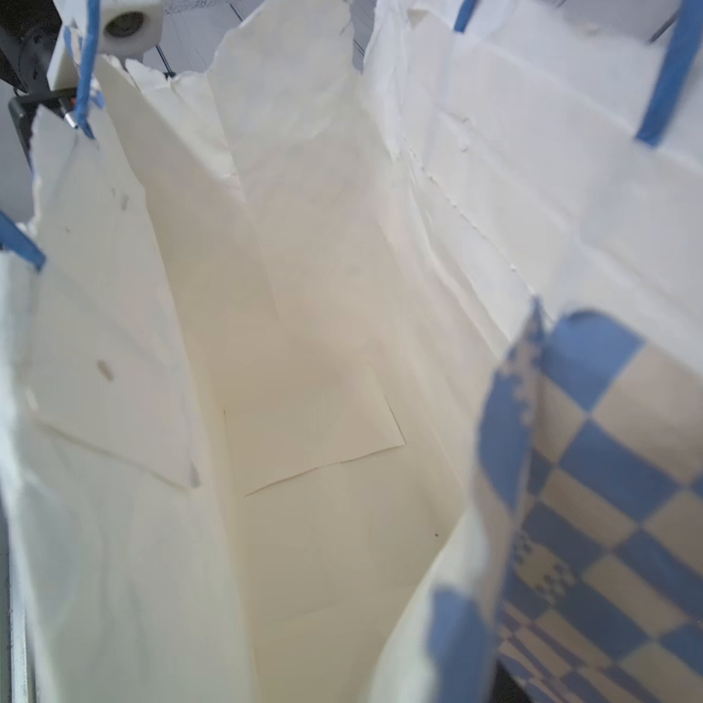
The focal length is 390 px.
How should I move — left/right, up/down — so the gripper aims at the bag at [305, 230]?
That's 0.3 centimeters to the right and 5.4 centimeters up.
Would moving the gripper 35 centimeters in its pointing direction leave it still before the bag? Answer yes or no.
no
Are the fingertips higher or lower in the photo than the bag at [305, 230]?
The fingertips are lower in the photo.
